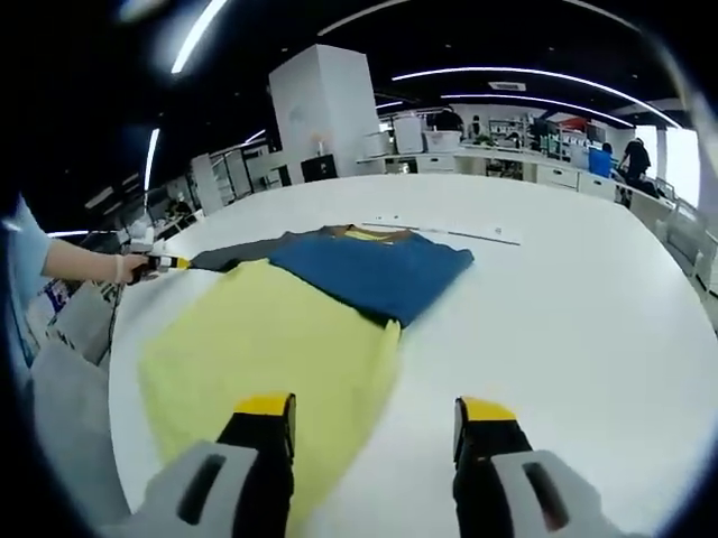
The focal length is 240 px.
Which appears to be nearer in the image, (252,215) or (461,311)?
(461,311)

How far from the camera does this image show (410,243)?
333mm

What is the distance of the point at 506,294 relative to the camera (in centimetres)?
22.1

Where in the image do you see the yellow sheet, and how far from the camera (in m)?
[258, 335], 0.213 m

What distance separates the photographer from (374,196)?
24.85 inches

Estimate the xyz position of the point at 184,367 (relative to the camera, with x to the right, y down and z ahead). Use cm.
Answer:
(-20.6, 9.0, 19.1)

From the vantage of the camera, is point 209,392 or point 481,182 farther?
point 481,182

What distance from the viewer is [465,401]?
89 millimetres

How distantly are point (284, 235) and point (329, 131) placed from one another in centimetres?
260.5

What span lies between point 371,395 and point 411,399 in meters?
0.028

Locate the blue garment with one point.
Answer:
(376, 269)

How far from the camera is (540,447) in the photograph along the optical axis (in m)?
0.094

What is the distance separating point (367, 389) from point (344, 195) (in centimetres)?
66.1

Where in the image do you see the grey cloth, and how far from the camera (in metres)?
(241, 252), 0.452 metres

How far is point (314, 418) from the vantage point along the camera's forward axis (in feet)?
0.443

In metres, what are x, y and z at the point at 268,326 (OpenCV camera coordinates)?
(-0.102, 0.041, 0.220)

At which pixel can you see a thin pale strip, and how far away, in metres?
[449, 233], 0.358 metres

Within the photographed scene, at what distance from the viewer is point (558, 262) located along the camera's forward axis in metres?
0.245

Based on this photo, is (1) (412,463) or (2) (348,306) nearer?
(1) (412,463)

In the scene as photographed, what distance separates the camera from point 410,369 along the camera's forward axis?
0.572ft

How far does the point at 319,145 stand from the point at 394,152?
3.189 ft
